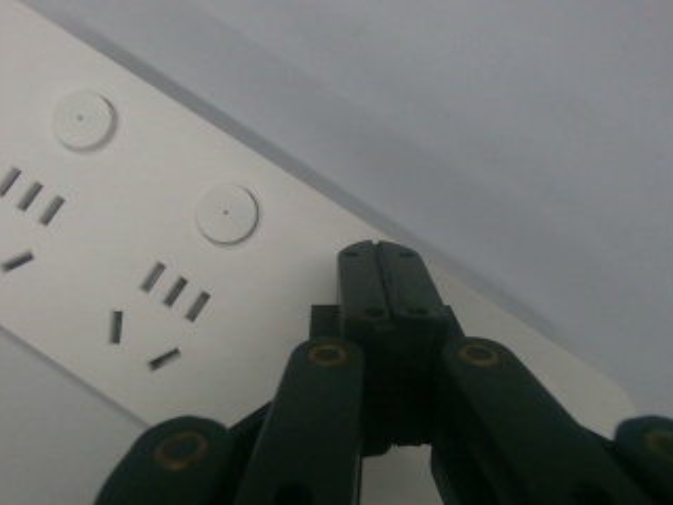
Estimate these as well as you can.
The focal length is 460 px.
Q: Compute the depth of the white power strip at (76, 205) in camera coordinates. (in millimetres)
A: approx. 108 millimetres
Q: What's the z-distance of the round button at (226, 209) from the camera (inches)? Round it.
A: approx. 4 inches
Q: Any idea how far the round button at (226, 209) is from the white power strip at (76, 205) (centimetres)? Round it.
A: approx. 4 centimetres
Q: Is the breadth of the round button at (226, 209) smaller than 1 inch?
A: yes
